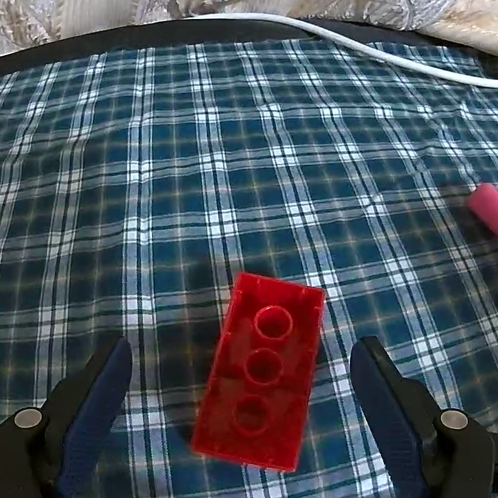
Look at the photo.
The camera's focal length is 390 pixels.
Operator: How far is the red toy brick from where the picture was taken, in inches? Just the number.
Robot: 4.6
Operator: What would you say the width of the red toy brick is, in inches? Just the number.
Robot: 1.3
